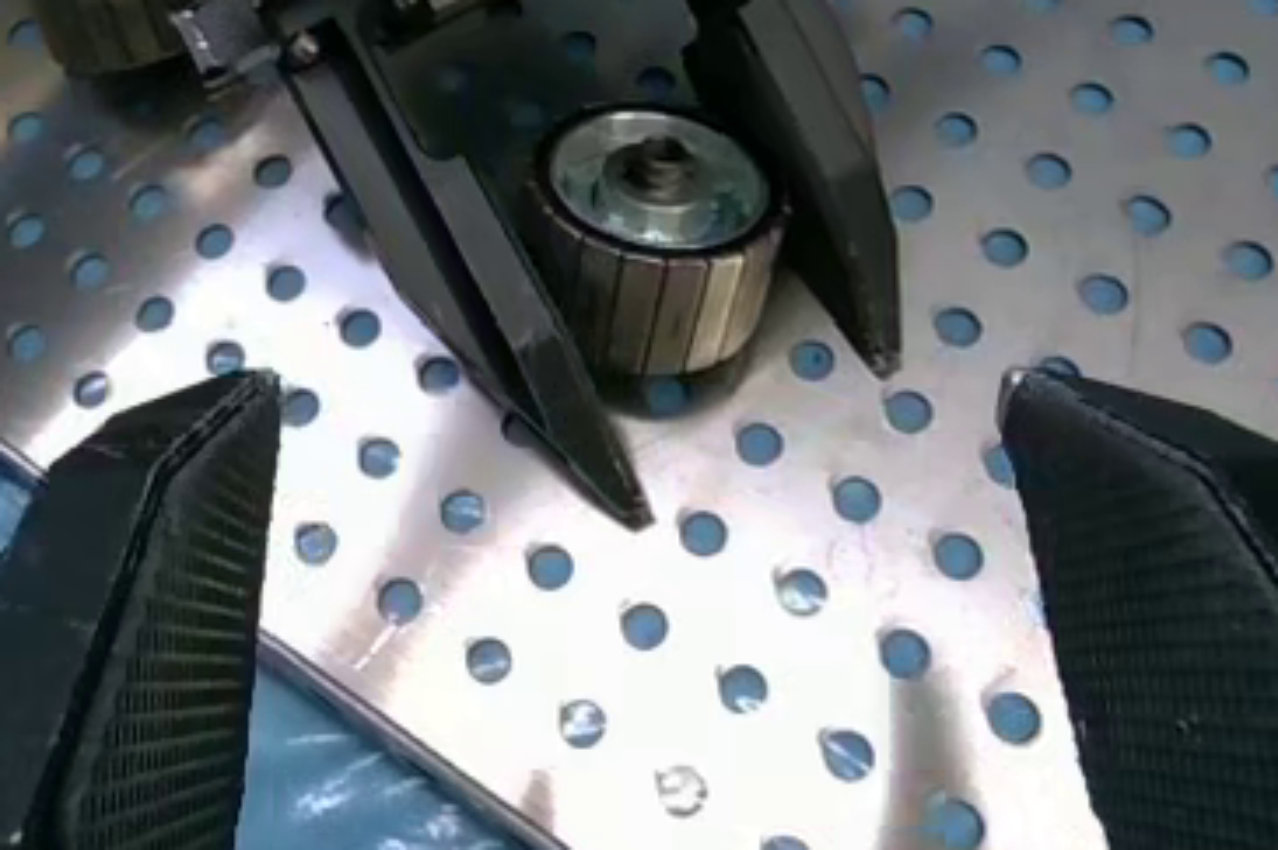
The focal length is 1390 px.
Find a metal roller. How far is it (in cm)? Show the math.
Location: (656, 215)
Opposite edges: (656, 110), (656, 376)
Size in the image = 376 − 110 = 266 px
Real size ≈ 3.8 cm
Depth = focal length × real size / size in the image = 1390 × 3.8 / 266 = 19.9 cm
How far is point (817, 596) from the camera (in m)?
0.173
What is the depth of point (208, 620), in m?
0.083
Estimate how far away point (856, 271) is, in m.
0.184
